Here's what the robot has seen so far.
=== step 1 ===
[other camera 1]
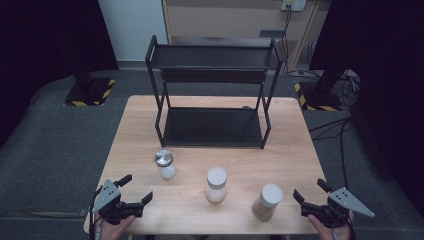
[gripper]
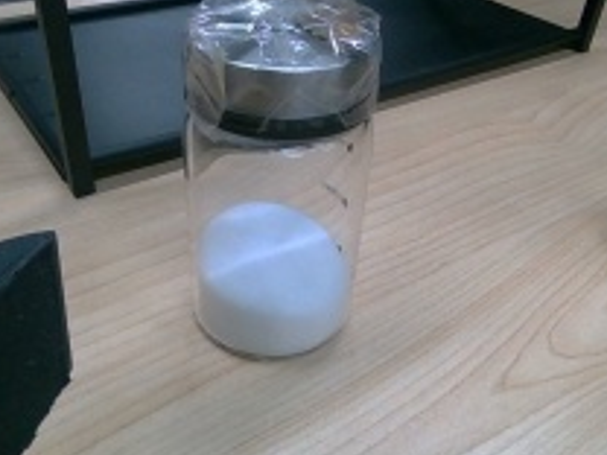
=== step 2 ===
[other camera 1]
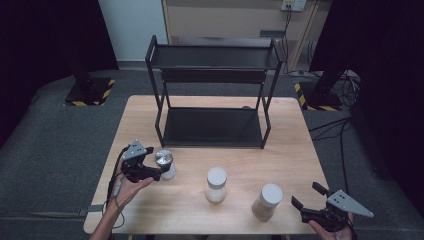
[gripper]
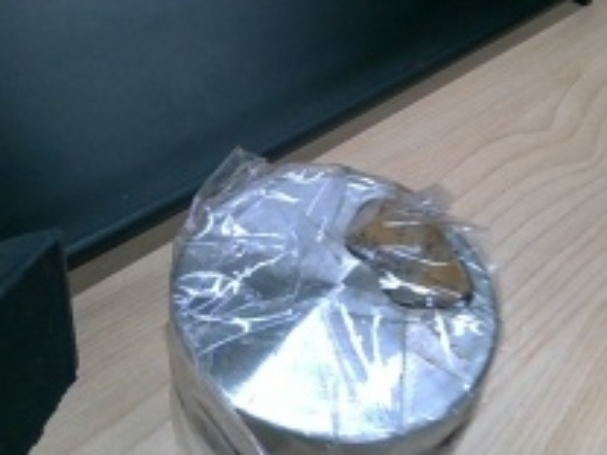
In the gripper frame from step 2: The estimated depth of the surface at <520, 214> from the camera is 29 cm.
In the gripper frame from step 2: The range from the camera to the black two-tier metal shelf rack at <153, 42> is 33 cm.
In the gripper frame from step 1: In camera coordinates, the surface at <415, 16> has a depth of 53 cm.
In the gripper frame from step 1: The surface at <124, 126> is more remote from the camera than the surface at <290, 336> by 12 cm.
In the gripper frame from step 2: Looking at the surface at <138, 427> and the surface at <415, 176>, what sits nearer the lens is the surface at <138, 427>.
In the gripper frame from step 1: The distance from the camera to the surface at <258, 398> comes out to 21 cm.
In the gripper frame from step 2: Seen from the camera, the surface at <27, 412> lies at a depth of 8 cm.
